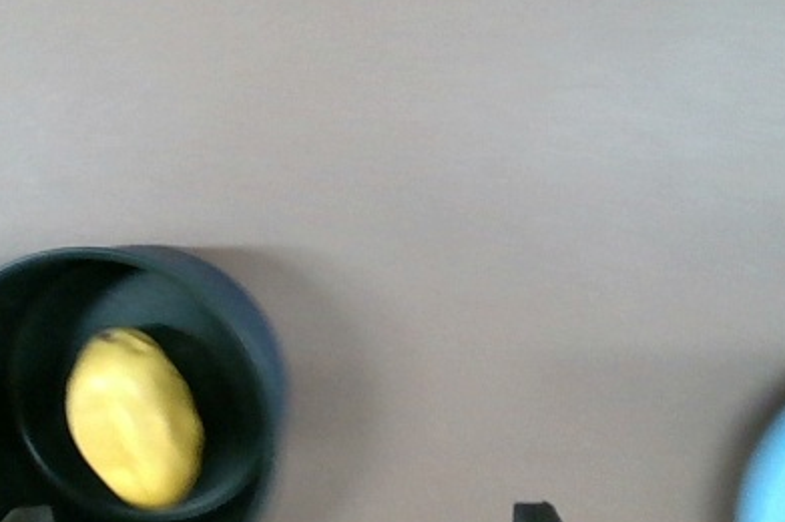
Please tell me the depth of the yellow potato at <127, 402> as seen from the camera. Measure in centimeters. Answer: 37.9cm
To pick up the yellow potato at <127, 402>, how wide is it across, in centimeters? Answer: 6.0cm
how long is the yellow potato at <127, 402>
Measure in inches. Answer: 3.7in
